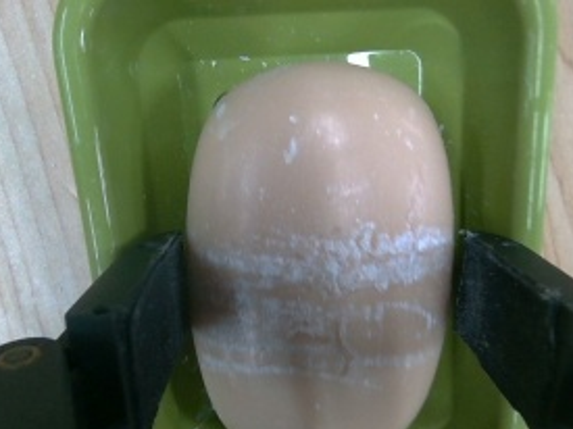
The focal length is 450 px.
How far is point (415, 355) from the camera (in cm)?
7.8
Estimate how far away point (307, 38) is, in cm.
10.7
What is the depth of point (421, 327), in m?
0.077
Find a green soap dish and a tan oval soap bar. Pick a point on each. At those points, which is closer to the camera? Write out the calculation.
Green soap dish: pixel (153, 55), depth ≈ 10.2 cm
Tan oval soap bar: pixel (321, 223), depth ≈ 7.0 cm
Compare the depths: 7.0 < 10.2
Closer to the camera: tan oval soap bar
